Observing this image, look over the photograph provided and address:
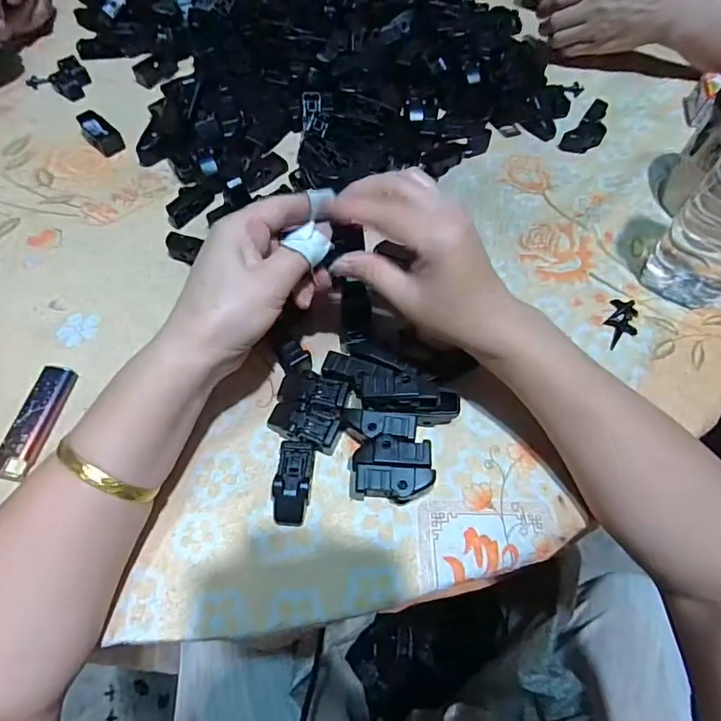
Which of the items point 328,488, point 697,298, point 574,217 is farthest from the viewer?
point 574,217

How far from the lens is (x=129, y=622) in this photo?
27.7 centimetres

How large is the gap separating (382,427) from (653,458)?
160 mm

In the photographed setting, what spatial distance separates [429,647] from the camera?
31.59 inches

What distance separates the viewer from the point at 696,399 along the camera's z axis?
0.354 meters

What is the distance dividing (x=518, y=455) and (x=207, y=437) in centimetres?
20.9

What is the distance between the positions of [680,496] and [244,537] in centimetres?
25.6

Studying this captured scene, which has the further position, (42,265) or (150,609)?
(42,265)

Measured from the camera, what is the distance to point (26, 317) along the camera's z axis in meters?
0.382

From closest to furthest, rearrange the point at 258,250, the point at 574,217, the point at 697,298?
the point at 258,250, the point at 697,298, the point at 574,217

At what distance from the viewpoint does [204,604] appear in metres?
0.282

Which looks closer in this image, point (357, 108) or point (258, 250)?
point (258, 250)

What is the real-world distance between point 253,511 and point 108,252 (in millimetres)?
258

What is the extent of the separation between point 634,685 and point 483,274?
45.6 cm

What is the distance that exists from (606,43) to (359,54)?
280 millimetres

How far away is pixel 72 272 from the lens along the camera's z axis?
0.407 meters

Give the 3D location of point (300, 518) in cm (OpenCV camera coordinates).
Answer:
(-3.6, 9.6, 29.9)

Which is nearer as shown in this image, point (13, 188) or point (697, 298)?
point (697, 298)

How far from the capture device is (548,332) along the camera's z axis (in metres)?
0.291

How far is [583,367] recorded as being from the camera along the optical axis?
29.6 cm

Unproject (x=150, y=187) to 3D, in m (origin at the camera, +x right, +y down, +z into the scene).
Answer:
(-0.196, -0.161, 0.459)

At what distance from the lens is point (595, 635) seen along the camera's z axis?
530 mm

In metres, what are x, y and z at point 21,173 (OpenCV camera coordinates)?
(-0.322, -0.177, 0.469)
